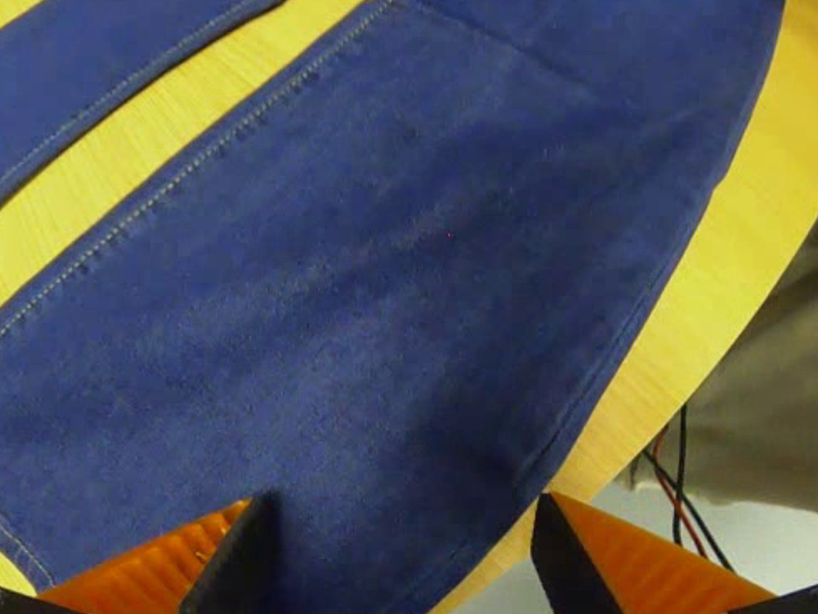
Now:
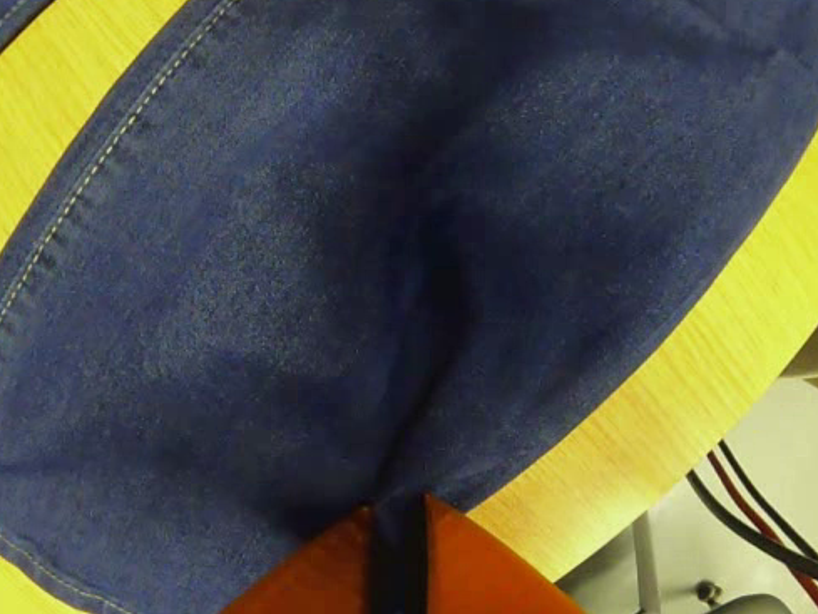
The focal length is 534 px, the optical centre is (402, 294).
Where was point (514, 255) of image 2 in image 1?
[438, 267]
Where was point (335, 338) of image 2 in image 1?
[303, 328]
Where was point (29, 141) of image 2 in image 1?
[101, 198]
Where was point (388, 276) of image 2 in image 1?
[345, 284]
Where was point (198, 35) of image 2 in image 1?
[227, 136]
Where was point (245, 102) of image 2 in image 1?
[255, 174]
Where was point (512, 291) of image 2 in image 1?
[437, 293]
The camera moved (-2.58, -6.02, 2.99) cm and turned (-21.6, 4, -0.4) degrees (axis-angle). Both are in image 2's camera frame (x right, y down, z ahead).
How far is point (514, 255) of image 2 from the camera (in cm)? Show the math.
In image 1: (438, 267)
Lens distortion: small
Corrected for the turn = (438, 267) rotated by (21.6, -4, 0.4) degrees = (403, 51)
Shift in y = 51 - 255 = -204 px
Pixels from centre = 51 - 294 = -243 px
Depth = (focal length * move down - pixels from centre * move ahead) / shift = (534 * (-6.02) - (-243) * 2.99) / (-204) = (-3214.68 - (-726.57)) / (-204) = -2488.11 / (-204) = 12.2 cm
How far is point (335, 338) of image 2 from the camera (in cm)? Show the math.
In image 1: (303, 328)
Lens distortion: small
Corrected for the turn = (303, 328) rotated by (21.6, -4, 0.4) degrees = (258, 119)
Shift in y = 119 - 338 = -219 px
Pixels from centre = 119 - 294 = -175 px
Depth = (focal length * move down - pixels from centre * move ahead) / shift = (534 * (-6.02) - (-175) * 2.99) / (-219) = (-3214.68 - (-523.25)) / (-219) = -2691.43 / (-219) = 12.3 cm
